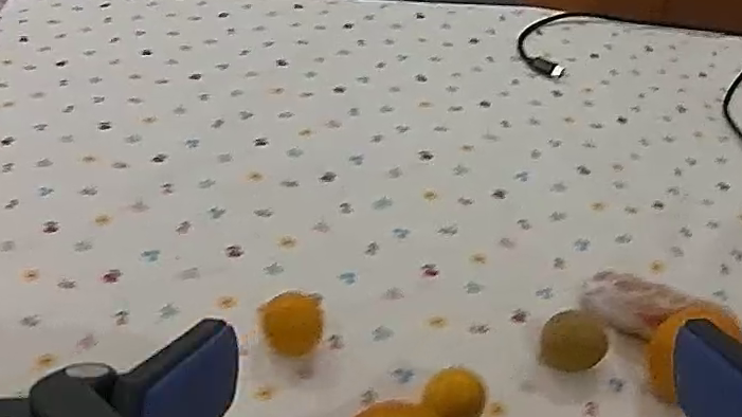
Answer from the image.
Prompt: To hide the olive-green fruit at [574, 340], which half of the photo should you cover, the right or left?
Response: right

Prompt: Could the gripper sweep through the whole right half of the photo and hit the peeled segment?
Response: yes

